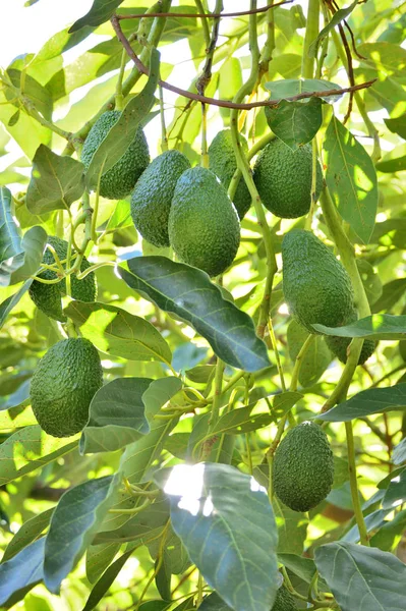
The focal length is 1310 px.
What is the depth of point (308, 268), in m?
1.251
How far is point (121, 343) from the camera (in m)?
1.299
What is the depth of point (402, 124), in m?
1.547
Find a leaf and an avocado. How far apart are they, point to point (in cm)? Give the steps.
Leaf: pixel (198, 308), depth ≈ 112.7 cm
Avocado: pixel (204, 222), depth ≈ 119.6 cm
Offset across the image ≈ 7.8 cm
Depth offset = 119.6 - 112.7 = 6.9 cm
Straight-line distance = √(offset across the image² + depth offset²) = √(7.8² + 6.9²) = 10.4 cm
